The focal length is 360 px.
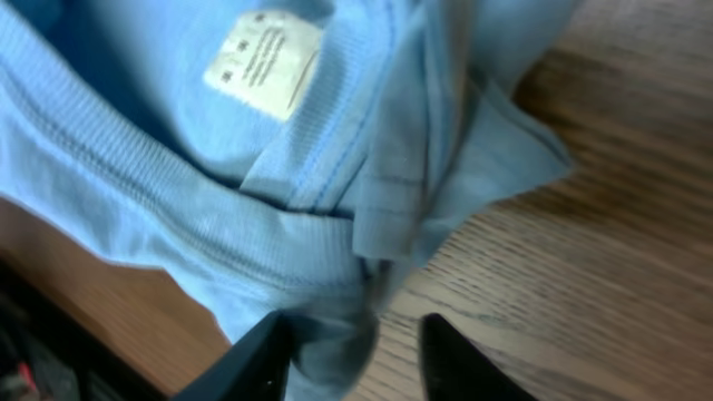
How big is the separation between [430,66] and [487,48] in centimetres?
2.2

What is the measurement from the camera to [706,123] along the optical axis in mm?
92

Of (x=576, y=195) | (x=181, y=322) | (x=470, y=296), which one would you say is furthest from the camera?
(x=181, y=322)

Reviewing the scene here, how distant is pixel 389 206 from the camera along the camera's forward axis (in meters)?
0.083

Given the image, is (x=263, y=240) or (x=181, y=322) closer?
(x=263, y=240)

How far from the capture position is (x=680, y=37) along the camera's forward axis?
8.9 centimetres

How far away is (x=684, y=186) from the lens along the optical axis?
0.319 feet

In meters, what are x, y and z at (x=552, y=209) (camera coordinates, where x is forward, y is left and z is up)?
(0.114, -0.063, -0.003)

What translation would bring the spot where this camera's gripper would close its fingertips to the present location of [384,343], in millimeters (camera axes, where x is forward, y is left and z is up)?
(67, -14, -30)

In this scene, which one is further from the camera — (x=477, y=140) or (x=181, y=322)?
(x=181, y=322)

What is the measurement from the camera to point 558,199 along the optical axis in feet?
0.369

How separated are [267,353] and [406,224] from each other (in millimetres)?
41

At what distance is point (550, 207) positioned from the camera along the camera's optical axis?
114 millimetres

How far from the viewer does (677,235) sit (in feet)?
0.331

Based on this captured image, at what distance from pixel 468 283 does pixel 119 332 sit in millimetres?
282

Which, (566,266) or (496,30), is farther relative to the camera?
(566,266)

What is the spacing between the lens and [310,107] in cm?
8.8

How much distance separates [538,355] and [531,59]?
0.102 m

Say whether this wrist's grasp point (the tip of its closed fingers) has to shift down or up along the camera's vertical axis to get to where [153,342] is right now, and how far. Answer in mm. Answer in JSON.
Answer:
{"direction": "down", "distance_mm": 70}

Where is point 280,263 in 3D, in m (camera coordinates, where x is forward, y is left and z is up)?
(0.091, 0.018, -0.016)

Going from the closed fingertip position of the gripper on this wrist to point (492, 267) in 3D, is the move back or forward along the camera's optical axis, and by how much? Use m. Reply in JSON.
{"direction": "forward", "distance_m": 0.034}

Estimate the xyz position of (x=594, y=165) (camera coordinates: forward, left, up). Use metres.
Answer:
(0.105, -0.071, 0.010)

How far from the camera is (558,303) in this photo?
12.1 centimetres

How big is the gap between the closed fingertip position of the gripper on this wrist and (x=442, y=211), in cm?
4.0

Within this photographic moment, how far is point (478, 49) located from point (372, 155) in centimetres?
4.0

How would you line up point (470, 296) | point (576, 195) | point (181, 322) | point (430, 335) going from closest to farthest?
point (430, 335) → point (576, 195) → point (470, 296) → point (181, 322)

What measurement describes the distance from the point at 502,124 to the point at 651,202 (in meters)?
0.053
